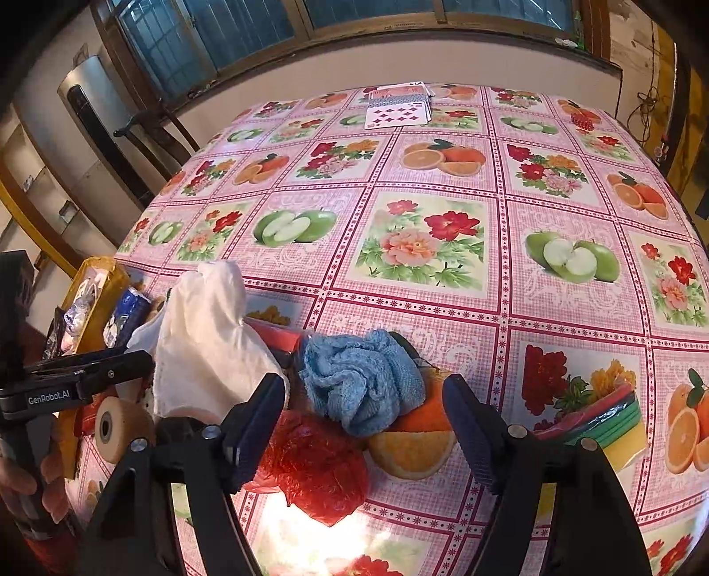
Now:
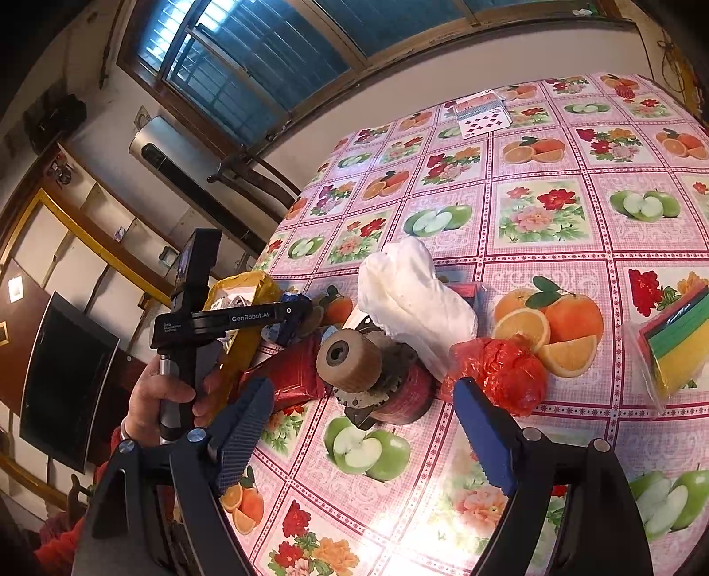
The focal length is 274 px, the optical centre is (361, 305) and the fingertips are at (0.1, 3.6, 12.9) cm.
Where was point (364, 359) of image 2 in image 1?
[122, 443]
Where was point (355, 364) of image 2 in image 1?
[116, 448]
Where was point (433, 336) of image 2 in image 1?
[233, 399]
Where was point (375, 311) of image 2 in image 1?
[172, 355]
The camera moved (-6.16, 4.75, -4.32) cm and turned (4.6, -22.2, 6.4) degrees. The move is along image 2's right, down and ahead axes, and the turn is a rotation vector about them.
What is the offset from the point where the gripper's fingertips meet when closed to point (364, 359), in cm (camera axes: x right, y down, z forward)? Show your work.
Same point in image 1: (122, 443)
Lens distortion: too large to triangulate
Depth ≈ 14.0 cm
Right of the camera = (x - centre x) · depth / focal length = (364 - 361) · 14.0 / 274 = 0.2 cm
Down from the camera = (y - centre y) · depth / focal length = (359 - 305) · 14.0 / 274 = 2.8 cm
From the fingertips = (right, down, depth) - fingertips = (0.2, 2.8, 14.0) - (0.1, 3.6, 12.9) = (0.1, -0.8, 1.1) cm
Is that point where the fingertips would close? maybe
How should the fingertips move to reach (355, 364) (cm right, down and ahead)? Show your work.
Same point in image 1: (116, 448)
Lens distortion: too large to triangulate
Depth ≈ 13.7 cm
Right of the camera = (x - centre x) · depth / focal length = (355 - 361) · 13.7 / 274 = -0.3 cm
Down from the camera = (y - centre y) · depth / focal length = (364 - 305) · 13.7 / 274 = 2.9 cm
From the fingertips = (right, down, depth) - fingertips = (-0.3, 2.9, 13.7) - (0.1, 3.6, 12.9) = (-0.4, -0.7, 0.8) cm
Is that point where the fingertips would close? maybe
